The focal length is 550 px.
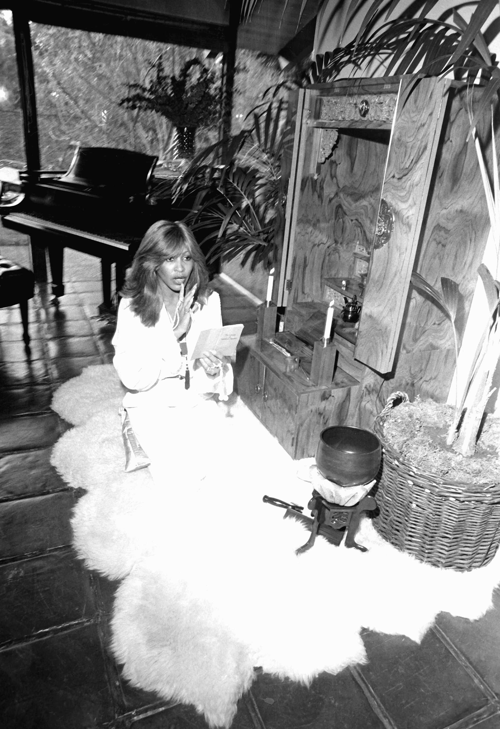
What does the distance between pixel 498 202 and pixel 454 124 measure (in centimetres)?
47

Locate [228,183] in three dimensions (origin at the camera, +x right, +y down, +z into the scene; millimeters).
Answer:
(-148, -1263, 3848)

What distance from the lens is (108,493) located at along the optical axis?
2484 mm

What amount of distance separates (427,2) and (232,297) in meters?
2.99

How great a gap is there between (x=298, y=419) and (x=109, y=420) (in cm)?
109

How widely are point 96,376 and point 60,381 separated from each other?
225mm

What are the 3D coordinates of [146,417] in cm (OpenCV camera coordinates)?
(-48, 25, 258)

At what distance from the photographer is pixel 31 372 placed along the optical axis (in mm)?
3631

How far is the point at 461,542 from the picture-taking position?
2.10 meters

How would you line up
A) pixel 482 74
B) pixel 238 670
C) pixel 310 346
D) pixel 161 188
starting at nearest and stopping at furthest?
pixel 238 670 → pixel 482 74 → pixel 310 346 → pixel 161 188

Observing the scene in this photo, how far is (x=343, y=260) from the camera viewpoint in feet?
10.5

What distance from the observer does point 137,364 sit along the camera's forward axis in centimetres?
250

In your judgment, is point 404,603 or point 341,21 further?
point 341,21

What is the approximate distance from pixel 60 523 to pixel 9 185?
335cm

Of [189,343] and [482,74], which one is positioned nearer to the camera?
[482,74]

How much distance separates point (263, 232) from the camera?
363 cm

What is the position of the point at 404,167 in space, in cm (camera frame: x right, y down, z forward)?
(60, -76, 213)

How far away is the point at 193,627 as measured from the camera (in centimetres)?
186

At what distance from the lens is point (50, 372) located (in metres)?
3.65

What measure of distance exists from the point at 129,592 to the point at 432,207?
1890mm

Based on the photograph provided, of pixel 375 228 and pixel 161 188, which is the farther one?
pixel 161 188

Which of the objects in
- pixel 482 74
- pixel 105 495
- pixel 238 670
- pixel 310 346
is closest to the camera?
pixel 238 670

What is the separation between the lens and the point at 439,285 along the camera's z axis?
7.93 feet
